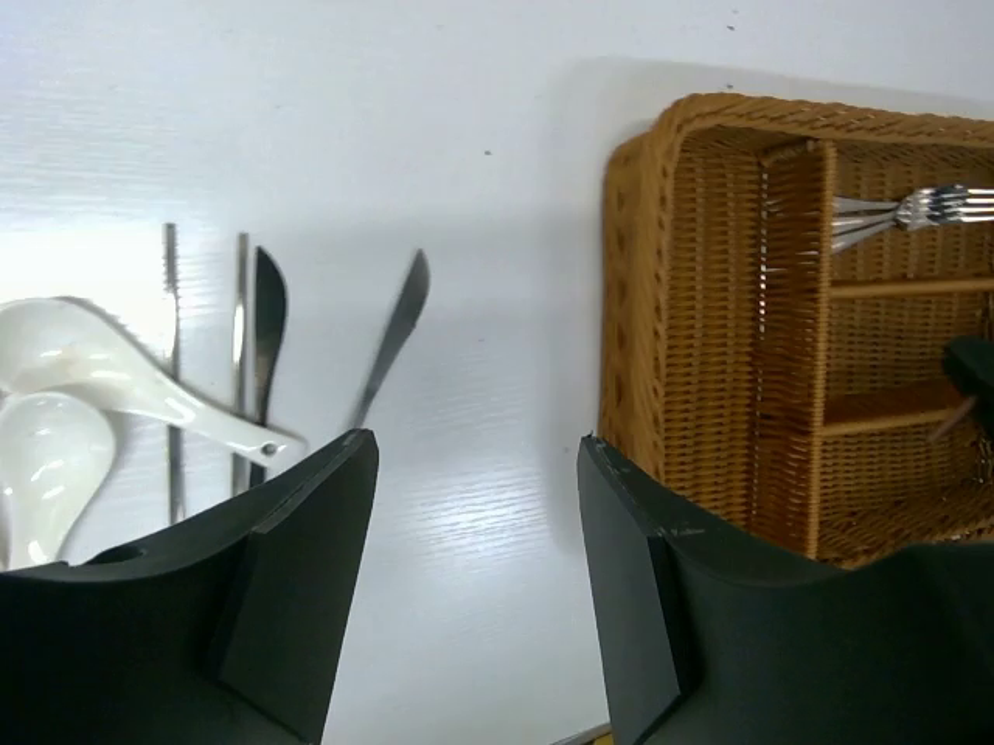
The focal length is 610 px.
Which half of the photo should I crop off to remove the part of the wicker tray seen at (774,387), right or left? Right
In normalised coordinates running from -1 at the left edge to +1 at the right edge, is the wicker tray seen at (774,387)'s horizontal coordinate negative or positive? Positive
